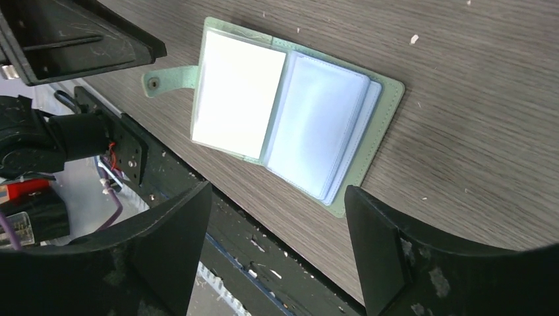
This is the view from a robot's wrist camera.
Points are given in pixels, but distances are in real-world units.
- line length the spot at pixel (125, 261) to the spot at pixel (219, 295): 0.311 m
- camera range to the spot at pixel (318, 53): 0.199 m
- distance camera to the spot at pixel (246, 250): 0.298 m
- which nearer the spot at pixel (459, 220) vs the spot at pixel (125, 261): the spot at pixel (125, 261)
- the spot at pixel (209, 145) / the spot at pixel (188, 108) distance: 0.082 m
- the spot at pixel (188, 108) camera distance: 0.302 m
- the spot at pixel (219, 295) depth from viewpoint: 0.346 m
